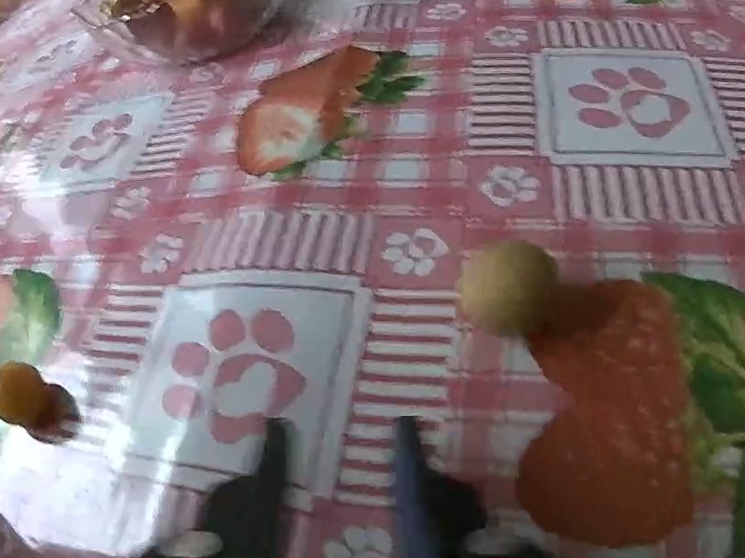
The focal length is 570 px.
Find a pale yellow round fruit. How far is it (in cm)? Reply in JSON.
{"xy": [508, 281], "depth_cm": 13.9}
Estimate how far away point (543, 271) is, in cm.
13.8
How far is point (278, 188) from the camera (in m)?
0.208
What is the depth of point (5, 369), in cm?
17.5
